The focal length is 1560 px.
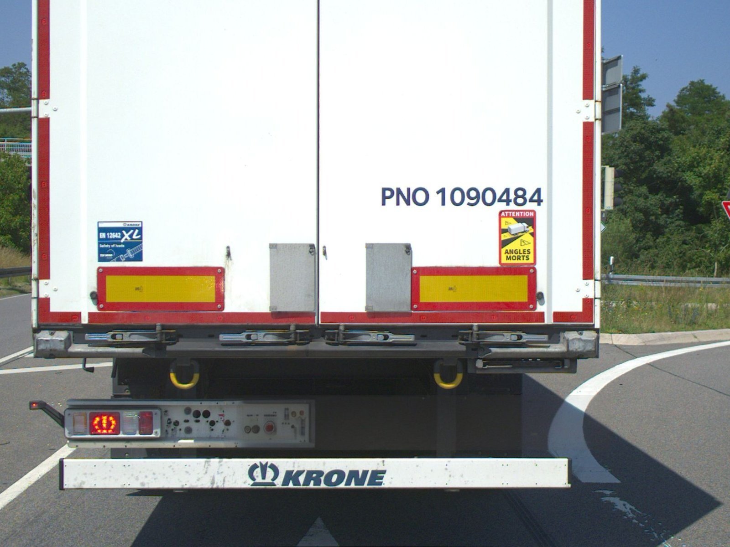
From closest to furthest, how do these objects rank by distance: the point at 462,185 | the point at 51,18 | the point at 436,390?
the point at 51,18, the point at 462,185, the point at 436,390

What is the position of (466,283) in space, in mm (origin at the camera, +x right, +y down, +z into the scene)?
(451, 44, 6993)

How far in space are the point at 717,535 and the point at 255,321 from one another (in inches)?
121

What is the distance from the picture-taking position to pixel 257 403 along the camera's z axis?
394 inches

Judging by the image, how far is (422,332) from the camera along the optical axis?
274 inches

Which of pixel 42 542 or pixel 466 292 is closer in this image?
pixel 466 292

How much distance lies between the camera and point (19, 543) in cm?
776

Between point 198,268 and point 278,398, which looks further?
point 278,398

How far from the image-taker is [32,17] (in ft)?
22.6

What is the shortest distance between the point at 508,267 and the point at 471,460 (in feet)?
7.88

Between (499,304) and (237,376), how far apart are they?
95.1 inches

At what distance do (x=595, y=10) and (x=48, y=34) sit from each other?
248cm

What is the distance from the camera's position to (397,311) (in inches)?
287

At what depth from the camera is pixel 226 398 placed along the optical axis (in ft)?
31.2

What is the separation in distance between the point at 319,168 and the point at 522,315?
1215mm

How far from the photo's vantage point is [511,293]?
22.9 ft

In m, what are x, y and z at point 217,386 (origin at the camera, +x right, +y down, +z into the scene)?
(-0.82, 0.63, 8.71)

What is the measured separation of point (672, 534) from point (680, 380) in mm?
9747

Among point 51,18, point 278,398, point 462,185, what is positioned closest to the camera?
point 51,18

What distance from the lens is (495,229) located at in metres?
7.42

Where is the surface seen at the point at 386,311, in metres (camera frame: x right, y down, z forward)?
(0.10, 0.17, 7.31)

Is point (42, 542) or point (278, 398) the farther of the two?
point (278, 398)

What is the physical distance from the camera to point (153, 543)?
24.9 feet
